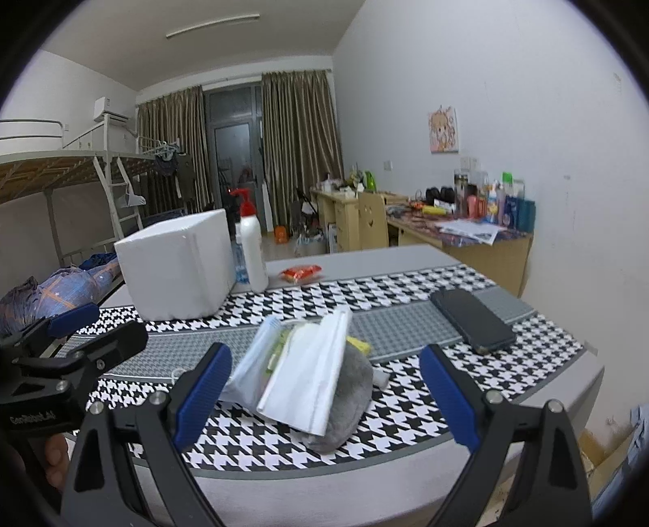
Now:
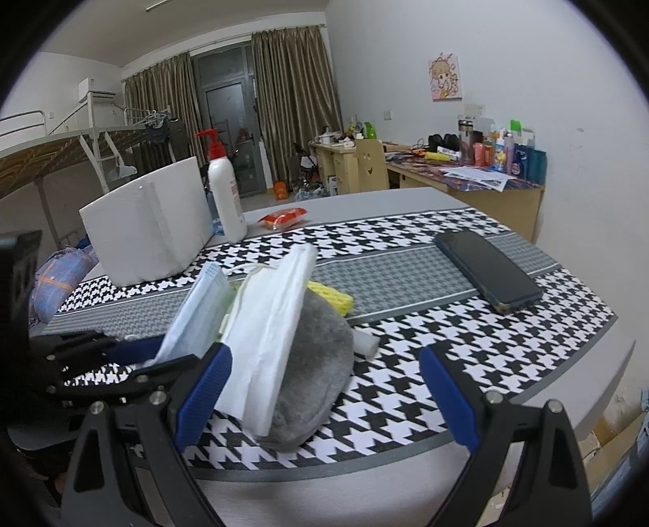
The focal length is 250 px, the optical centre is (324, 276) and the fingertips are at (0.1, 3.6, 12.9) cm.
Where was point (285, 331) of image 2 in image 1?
[335, 367]
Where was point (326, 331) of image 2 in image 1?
[357, 368]
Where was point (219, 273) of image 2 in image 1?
[278, 325]
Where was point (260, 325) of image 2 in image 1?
[314, 362]
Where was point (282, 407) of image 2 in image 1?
[330, 418]
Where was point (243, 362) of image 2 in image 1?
[302, 386]
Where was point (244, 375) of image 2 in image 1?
[304, 395]
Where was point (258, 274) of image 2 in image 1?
[303, 327]
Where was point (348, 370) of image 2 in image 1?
[369, 395]
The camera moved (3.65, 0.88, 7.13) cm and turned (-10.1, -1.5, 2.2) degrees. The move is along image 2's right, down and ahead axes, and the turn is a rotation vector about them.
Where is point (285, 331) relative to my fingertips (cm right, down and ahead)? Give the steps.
Same point in image 1: (335, 367)
Lens distortion: small
Corrected for the turn = (335, 367) rotated by (10.1, 1.5, -2.2) degrees = (343, 319)
Shift in x = 343 - 285 = 58 px
Pixels from centre = 343 - 324 = 19 px
Depth = (focal length * move right - pixels from centre * move ahead) / shift = (250 * 3.65 - 19 * 7.13) / 58 = (912.5 - 135.47) / 58 = 777.03 / 58 = 13.4 cm
Right of the camera = (x - centre x) * depth / focal length = (285 - 324) * 13.4 / 250 = -2.1 cm
Down from the camera = (y - centre y) * depth / focal length = (331 - 276) * 13.4 / 250 = 2.9 cm
Offset = (right, down, depth) - fingertips = (-2.1, 2.9, 13.4) - (0.1, 3.6, 12.9) = (-2.2, -0.7, 0.5) cm
Is that point where the fingertips would close? maybe
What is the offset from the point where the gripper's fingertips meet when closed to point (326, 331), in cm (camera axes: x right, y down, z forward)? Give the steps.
Same point in image 1: (357, 368)
Lens distortion: small
Corrected for the turn = (357, 368) rotated by (10.1, 1.5, -2.2) degrees = (365, 319)
Shift in x = 365 - 326 = 39 px
Pixels from centre = 365 - 324 = 41 px
Depth = (focal length * move right - pixels from centre * move ahead) / shift = (250 * 3.65 - 41 * 7.13) / 39 = (912.5 - 292.33) / 39 = 620.17 / 39 = 15.9 cm
Right of the camera = (x - centre x) * depth / focal length = (326 - 324) * 15.9 / 250 = 0.1 cm
Down from the camera = (y - centre y) * depth / focal length = (331 - 276) * 15.9 / 250 = 3.5 cm
Offset = (right, down, depth) - fingertips = (0.1, 3.5, 15.9) - (0.1, 3.6, 12.9) = (0.0, -0.1, 3.0) cm
Is that point where the fingertips would close? no
